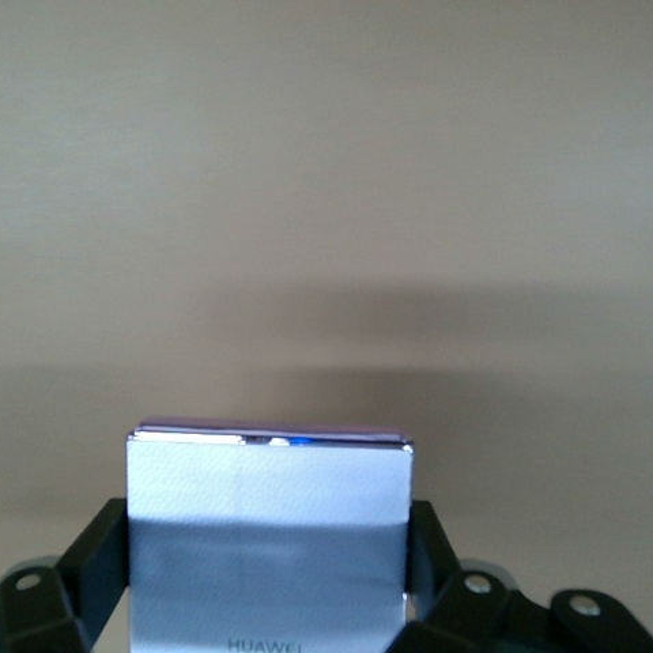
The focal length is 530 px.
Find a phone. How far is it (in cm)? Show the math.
Location: (268, 527)
Endpoints: (129, 536), (406, 536)
Size in the image = 406 - 129 = 277 px
True size ≈ 7.1 cm
Distance from the camera = focal length · true size / size in the image = 530 · 7.1 / 277 = 13.6 cm
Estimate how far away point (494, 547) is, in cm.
33.1
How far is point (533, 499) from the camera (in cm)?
32.6
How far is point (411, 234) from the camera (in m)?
0.291
